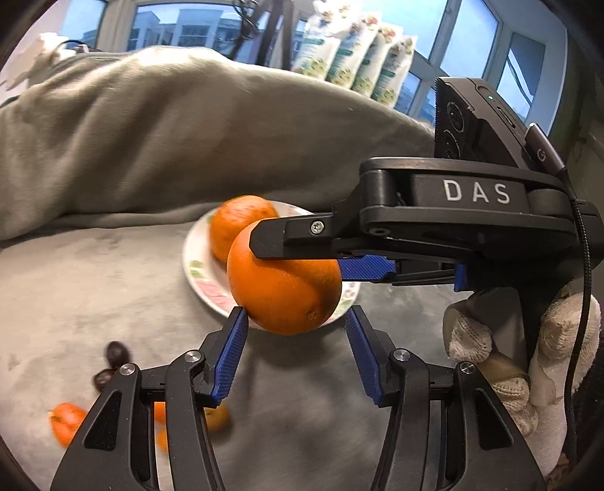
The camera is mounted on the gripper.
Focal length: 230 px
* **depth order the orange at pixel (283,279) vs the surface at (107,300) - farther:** surface at (107,300)
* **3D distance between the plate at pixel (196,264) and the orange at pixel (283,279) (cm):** 12.5
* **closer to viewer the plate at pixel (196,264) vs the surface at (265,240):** surface at (265,240)
